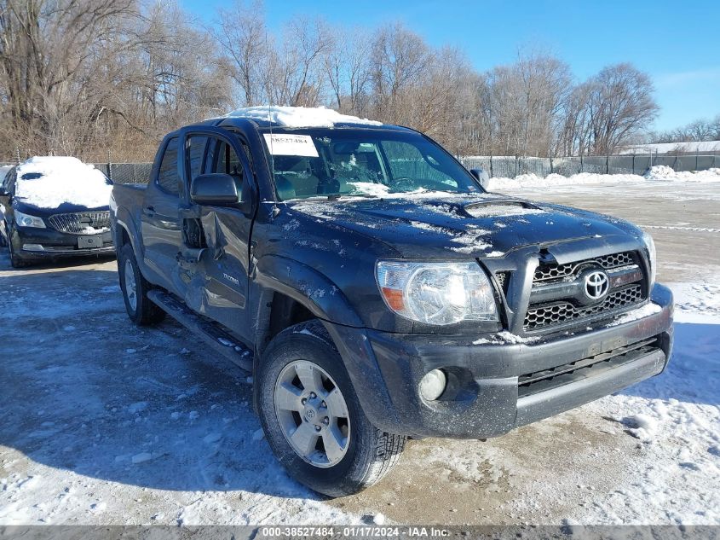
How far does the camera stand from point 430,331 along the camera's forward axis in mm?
2320

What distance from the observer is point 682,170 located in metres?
49.2

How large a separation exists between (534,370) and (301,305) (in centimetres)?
121

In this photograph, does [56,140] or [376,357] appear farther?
[56,140]

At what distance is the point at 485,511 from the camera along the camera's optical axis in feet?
8.63

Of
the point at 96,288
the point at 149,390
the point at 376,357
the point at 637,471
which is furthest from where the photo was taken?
the point at 96,288

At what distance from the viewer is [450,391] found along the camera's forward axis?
93.3 inches

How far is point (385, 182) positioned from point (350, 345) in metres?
1.61

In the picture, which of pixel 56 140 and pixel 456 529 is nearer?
pixel 456 529

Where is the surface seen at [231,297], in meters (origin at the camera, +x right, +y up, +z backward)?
(-0.79, -0.17, -3.43)

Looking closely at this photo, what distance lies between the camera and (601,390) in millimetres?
2611

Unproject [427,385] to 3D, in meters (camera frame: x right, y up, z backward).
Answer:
(0.28, -0.48, -2.34)

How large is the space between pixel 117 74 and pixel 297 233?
109 feet

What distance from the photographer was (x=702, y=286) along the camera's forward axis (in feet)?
22.0

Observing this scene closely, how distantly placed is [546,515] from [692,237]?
10.3 metres

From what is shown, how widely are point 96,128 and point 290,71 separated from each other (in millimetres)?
11318

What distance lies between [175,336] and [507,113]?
5759 centimetres

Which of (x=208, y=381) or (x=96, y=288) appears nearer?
(x=208, y=381)

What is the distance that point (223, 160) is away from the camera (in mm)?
3842

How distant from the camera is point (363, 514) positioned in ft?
8.61

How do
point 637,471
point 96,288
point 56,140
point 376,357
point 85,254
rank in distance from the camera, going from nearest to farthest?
point 376,357
point 637,471
point 96,288
point 85,254
point 56,140

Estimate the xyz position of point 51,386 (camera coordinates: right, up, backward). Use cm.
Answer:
(-229, -86, -417)

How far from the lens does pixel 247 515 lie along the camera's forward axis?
262 centimetres
